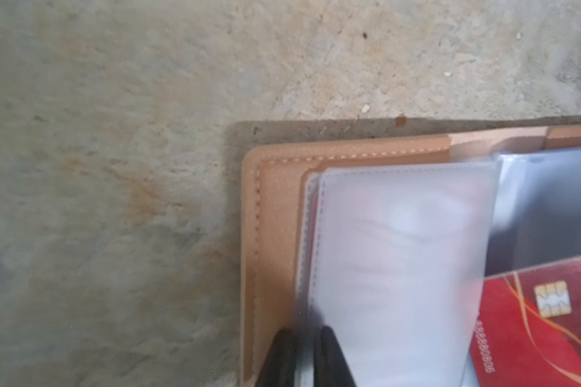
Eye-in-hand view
Would you say the gripper sits to the left of the red card @ [570, 344]? (Y/N) Y.
Toward the red card @ [570, 344]: must the tan card holder @ [269, 191] shift left or right in the frame? Right.
Which vertical image direction should the gripper follow to keep its distance from the tan card holder @ [269, 191]? Down.
In this photo, would you say the red card @ [570, 344] is down or up from the tan card holder @ [269, 191]? Down.
